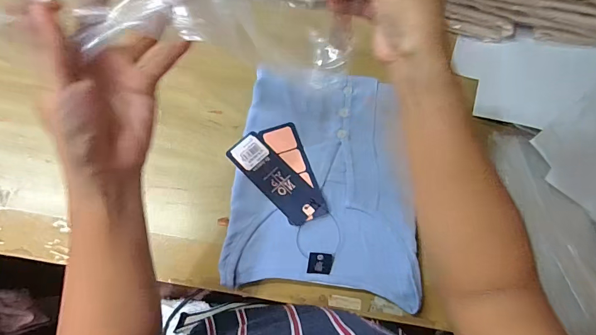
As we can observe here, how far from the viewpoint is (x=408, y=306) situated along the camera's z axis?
1.383ft

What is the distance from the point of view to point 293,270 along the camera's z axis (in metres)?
0.418

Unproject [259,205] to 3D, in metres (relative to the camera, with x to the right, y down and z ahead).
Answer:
(-0.043, 0.042, 0.424)

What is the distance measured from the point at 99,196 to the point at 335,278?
262 millimetres

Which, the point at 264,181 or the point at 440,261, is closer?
the point at 440,261

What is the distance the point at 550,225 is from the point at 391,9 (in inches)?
12.87

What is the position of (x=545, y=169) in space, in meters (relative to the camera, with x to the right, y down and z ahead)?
(0.307, 0.002, 0.475)

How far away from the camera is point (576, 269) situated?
0.408 m

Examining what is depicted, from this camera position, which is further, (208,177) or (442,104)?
(208,177)

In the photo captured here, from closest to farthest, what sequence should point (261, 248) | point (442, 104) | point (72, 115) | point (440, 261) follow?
point (72, 115)
point (442, 104)
point (440, 261)
point (261, 248)

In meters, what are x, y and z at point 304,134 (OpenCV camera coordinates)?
(0.008, -0.040, 0.457)

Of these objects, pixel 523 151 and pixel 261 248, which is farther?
pixel 523 151

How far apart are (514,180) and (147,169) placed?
1.413ft

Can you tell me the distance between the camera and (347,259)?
0.425 m

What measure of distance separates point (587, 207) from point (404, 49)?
384 mm

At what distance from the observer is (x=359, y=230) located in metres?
0.435

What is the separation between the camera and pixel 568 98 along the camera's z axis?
50.2cm

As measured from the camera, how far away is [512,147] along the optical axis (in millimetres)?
475

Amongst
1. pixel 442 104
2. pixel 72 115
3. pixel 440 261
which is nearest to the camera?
pixel 72 115

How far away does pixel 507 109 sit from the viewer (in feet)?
1.640

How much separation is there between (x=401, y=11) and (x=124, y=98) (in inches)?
7.33

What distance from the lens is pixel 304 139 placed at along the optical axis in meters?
0.455

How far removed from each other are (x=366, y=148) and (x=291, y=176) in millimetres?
98
